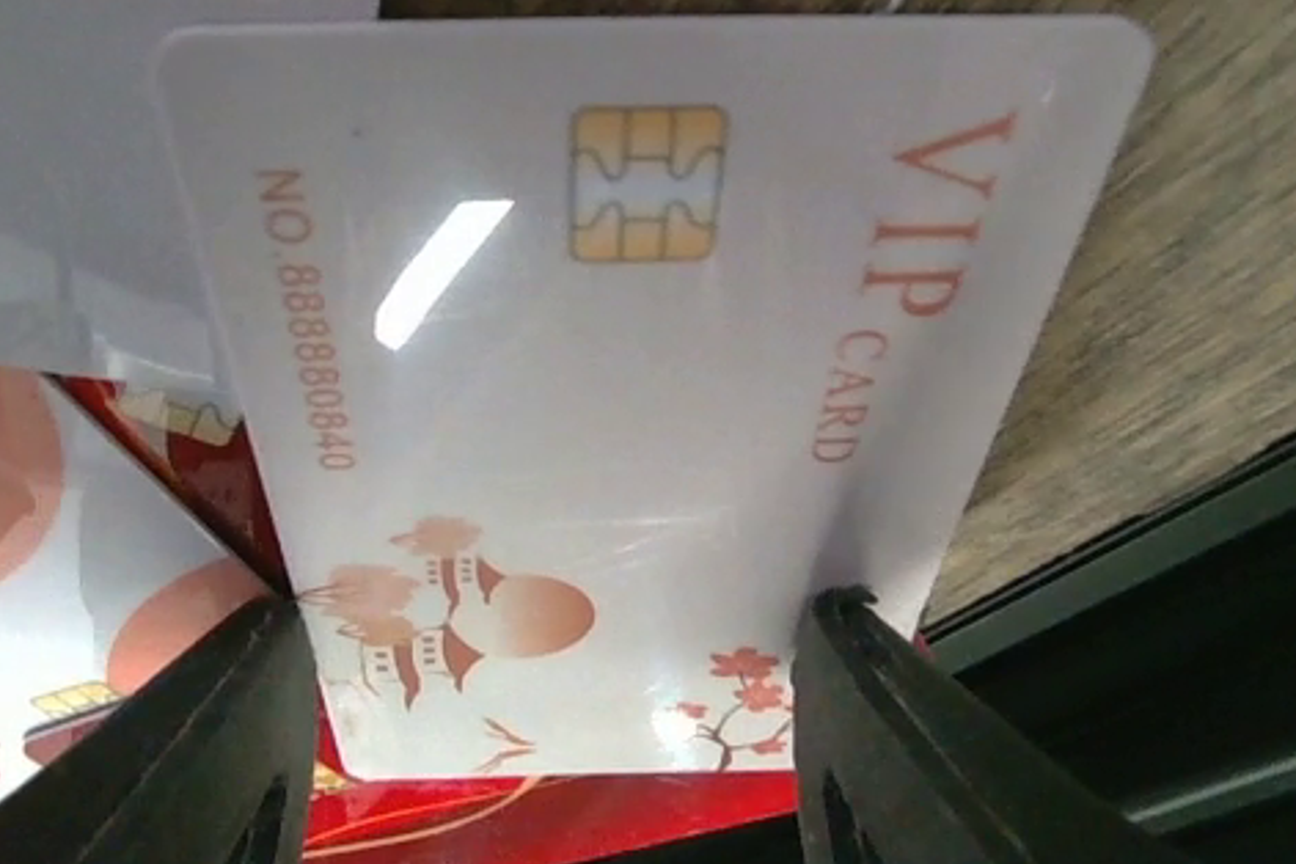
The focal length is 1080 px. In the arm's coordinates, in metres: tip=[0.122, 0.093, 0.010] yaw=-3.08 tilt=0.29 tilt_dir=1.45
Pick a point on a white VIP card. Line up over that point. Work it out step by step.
White VIP card: at (628, 326)
Where the gripper would land: (557, 665)
Offset right in the picture ≈ 0.005 m
Offset up in the picture ≈ 0.041 m
Picture right, in the arm's axes = (cos(yaw), sin(yaw)) = (cos(-3.08), sin(-3.08)) = (-0.998, -0.062)
Picture up, in the arm's axes = (-sin(yaw), cos(yaw)) = (0.062, -0.998)
Move = offset right × picture right + offset up × picture up = 0.005 × (-0.998, -0.062) + 0.041 × (0.062, -0.998) = (-0.002, -0.041) m
Goal = tip + move = (0.122, 0.093) + (-0.002, -0.041) = (0.120, 0.052) m
Distance to move = √((-0.002)² + (-0.041)²) = 0.041 m
Lined up before the move (within 0.02 m)? 0.041 ≥ 0.02, so no
